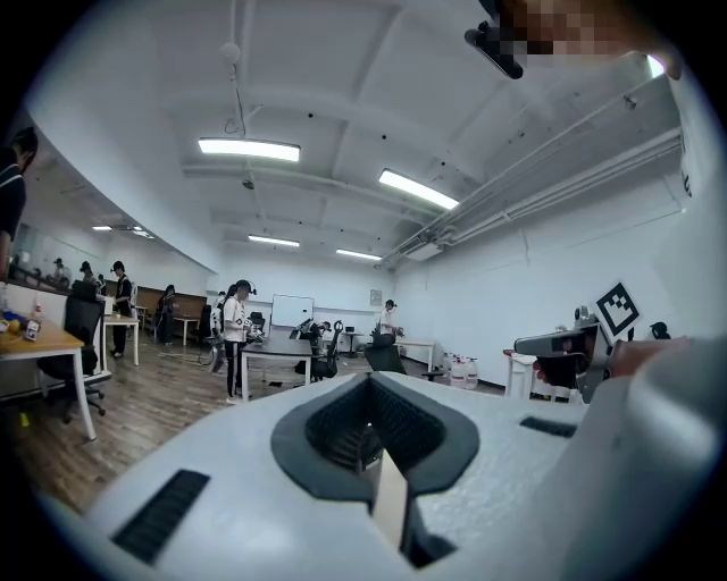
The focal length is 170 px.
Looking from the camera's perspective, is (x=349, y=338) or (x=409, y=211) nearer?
(x=409, y=211)

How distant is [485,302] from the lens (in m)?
2.93

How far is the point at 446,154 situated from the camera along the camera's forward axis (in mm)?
2139

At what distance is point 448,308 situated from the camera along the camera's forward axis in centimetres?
380.3

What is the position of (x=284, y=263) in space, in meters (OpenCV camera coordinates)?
(-2.448, -0.735, 4.937)

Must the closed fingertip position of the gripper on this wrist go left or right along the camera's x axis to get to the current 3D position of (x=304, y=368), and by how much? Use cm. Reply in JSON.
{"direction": "left", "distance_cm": 88.0}

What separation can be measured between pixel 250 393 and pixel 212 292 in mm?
3788

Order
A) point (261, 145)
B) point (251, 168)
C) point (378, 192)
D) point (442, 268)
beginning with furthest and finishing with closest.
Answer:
point (442, 268), point (378, 192), point (251, 168), point (261, 145)

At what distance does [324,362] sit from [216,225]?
14.644ft

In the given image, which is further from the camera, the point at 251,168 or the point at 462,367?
the point at 462,367

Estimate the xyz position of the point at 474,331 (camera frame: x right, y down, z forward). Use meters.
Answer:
(2.202, 0.891, 3.062)

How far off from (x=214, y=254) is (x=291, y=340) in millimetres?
3664

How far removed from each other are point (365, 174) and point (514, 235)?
9.539 feet

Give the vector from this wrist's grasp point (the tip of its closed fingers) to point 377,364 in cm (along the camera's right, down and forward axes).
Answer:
(12.2, 72.5, 153.0)

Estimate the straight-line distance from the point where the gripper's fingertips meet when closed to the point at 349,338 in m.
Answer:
5.56

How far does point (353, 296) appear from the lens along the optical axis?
220.83 inches

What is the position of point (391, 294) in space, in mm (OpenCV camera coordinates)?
(955, 240, 6120)

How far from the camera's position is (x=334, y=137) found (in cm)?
205.2

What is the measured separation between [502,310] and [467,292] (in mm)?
886

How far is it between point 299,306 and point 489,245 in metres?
5.04

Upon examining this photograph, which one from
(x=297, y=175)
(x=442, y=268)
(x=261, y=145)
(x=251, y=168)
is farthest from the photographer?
(x=442, y=268)

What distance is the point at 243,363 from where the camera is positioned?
1.56 meters

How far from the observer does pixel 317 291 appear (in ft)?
17.06

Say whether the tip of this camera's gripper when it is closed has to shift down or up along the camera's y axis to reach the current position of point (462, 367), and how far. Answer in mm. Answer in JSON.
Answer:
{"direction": "down", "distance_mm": 1362}

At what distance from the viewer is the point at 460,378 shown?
8.548 ft

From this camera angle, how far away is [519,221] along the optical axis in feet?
7.66
